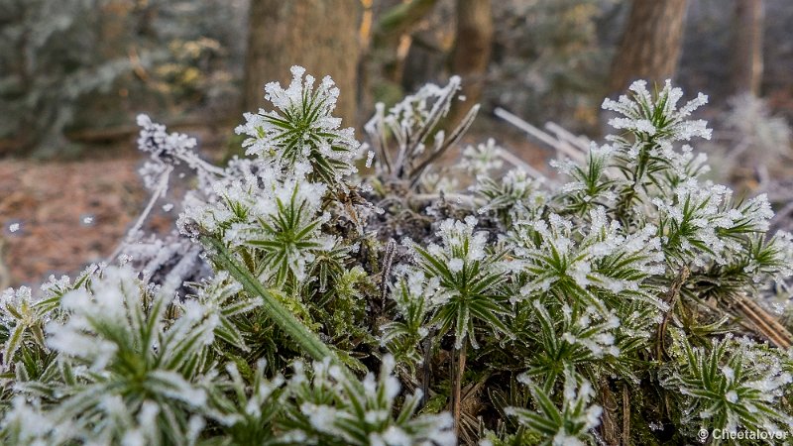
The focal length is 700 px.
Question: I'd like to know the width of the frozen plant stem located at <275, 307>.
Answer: 0.1 in

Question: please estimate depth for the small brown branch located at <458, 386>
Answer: 4.6 in

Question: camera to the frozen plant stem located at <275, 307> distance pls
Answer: 4.4 in

